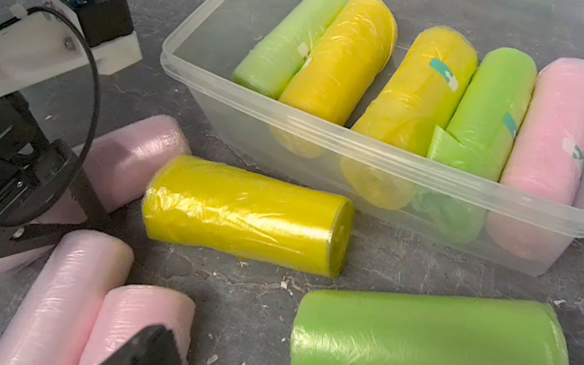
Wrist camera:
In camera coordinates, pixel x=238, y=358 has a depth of 11.9 inches.
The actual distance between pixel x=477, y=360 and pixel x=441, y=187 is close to 3.3 inches.
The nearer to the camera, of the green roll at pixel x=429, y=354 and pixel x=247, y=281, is the green roll at pixel x=429, y=354.
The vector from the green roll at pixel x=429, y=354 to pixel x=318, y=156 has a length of 4.9 inches.
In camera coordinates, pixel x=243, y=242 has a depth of 12.0 inches.
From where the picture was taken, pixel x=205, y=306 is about 12.7 inches away.
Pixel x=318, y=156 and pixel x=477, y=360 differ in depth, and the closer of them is pixel x=477, y=360.
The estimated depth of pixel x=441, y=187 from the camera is 9.1 inches.
